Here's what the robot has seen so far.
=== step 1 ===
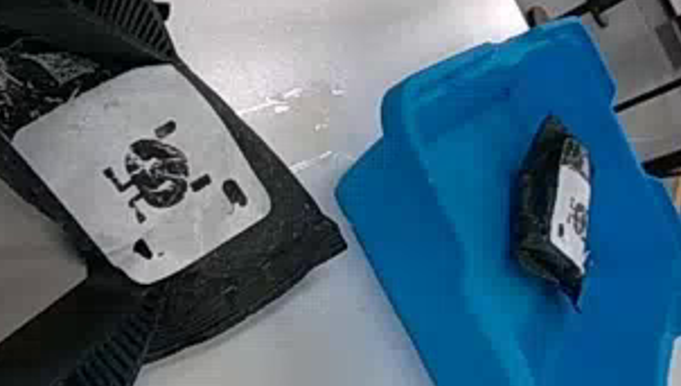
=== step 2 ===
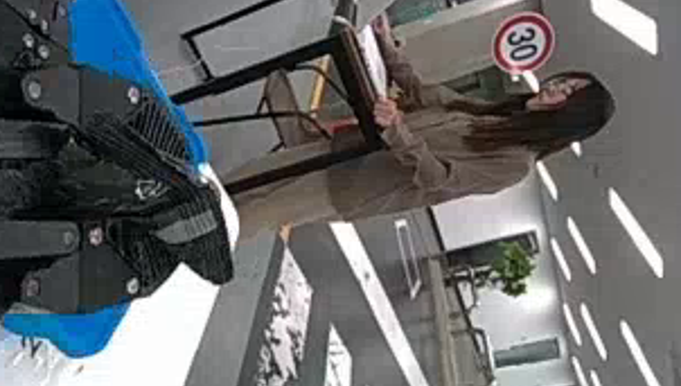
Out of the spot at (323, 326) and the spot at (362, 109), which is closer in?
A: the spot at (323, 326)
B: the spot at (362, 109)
B
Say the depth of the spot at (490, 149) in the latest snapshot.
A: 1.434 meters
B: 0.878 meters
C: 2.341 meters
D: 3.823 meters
A
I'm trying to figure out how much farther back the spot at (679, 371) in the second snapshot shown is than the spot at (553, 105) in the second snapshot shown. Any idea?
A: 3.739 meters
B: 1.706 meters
A
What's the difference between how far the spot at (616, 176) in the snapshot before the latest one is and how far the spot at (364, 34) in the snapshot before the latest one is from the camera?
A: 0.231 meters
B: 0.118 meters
B
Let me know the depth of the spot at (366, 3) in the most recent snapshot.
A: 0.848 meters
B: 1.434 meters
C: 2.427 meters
B
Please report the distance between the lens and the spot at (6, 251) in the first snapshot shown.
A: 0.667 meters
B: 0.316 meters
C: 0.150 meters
C
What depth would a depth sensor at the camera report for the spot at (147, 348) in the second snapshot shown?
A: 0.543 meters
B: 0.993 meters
A
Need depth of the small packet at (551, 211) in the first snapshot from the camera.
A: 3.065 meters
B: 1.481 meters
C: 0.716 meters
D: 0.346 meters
D
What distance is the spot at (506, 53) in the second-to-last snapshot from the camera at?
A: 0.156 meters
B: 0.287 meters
B
